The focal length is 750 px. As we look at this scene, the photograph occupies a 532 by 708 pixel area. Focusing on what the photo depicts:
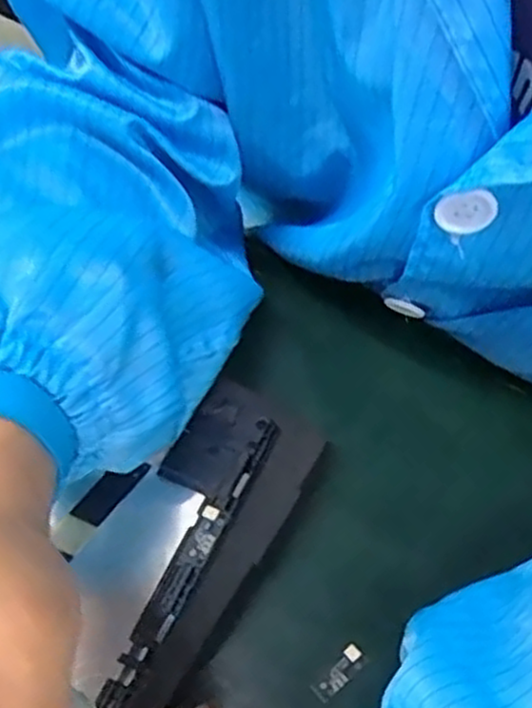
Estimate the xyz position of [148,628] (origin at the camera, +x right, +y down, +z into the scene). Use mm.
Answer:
(-46, 108, 287)

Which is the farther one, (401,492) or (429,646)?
(401,492)

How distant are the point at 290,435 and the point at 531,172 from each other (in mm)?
158

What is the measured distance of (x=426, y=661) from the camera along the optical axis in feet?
0.702

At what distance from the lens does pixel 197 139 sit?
332mm

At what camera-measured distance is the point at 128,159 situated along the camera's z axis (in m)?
0.333

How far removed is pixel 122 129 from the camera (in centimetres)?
31.9

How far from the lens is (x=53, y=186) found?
0.312 metres

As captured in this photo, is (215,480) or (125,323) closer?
(125,323)

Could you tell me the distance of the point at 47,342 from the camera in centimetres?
25.4

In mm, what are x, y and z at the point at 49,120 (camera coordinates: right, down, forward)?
(-83, -88, 324)

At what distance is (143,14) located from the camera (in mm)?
305

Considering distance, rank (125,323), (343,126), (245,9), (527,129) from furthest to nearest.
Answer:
1. (343,126)
2. (245,9)
3. (125,323)
4. (527,129)

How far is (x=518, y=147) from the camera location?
21.4 centimetres

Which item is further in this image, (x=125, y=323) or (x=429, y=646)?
(x=125, y=323)

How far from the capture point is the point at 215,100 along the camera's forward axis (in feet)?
1.071

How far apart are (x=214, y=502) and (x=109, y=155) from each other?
0.482 feet

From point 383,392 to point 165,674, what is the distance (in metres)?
0.162

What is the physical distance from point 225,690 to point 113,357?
14.4cm

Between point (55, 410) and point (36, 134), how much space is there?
12.7cm

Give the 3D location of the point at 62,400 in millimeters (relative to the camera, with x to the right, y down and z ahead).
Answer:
(-66, 16, 254)

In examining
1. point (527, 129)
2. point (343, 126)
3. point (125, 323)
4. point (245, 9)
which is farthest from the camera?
point (343, 126)

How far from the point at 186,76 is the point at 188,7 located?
24mm
